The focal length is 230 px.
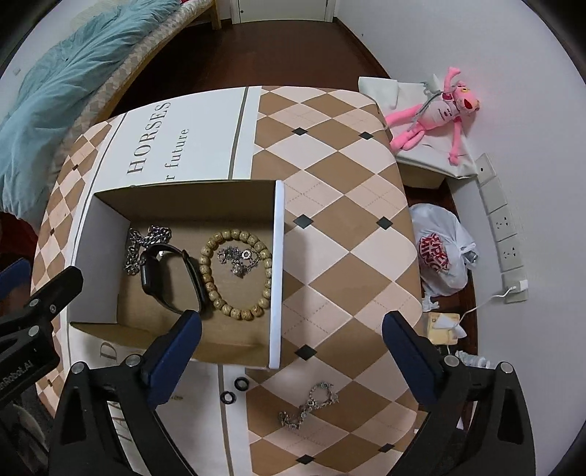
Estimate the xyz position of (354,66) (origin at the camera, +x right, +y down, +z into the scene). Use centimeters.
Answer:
(39.2, -113.3, 101.6)

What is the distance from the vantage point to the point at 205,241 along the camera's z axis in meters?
0.205

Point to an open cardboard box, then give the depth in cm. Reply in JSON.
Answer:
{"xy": [277, 264], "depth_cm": 13.0}

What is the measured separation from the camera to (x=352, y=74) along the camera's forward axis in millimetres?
978

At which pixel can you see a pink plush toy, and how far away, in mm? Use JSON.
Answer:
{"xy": [435, 113], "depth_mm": 506}

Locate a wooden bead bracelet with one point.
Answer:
[234, 275]

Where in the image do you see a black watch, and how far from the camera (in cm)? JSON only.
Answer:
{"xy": [164, 280], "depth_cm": 19.3}

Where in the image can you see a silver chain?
(146, 238)

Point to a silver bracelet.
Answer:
[307,405]

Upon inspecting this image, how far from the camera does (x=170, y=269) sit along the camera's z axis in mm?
196

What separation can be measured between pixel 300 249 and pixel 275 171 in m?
0.090

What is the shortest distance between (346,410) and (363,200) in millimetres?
210

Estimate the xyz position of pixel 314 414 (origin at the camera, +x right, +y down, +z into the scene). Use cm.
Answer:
(2.2, 15.1, 16.5)

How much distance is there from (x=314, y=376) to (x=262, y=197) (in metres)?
0.157

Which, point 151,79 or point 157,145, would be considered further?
point 151,79

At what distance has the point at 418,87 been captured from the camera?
602mm

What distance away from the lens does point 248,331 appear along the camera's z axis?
0.184 m

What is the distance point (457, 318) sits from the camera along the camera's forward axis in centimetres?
52.9

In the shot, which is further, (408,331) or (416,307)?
(416,307)

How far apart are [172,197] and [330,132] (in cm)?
19.7

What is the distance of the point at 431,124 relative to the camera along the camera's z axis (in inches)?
21.57

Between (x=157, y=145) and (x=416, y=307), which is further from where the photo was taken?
(x=157, y=145)

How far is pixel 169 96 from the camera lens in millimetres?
888
